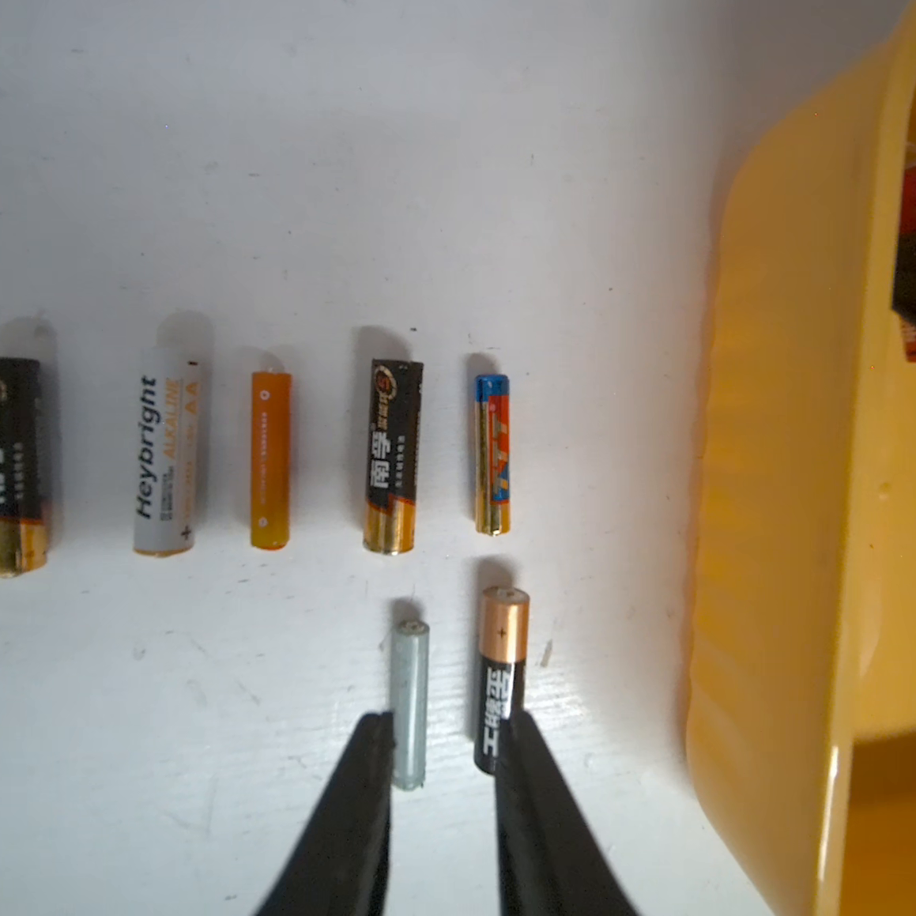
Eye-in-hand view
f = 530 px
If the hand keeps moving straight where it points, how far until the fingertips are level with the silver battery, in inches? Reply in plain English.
Along where the gripper points, the separation between its tips and the silver battery is 1.7 inches.

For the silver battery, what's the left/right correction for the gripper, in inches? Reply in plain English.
The horizontal offset in the image from the tool tip to the silver battery is 0.5 inches to the left.

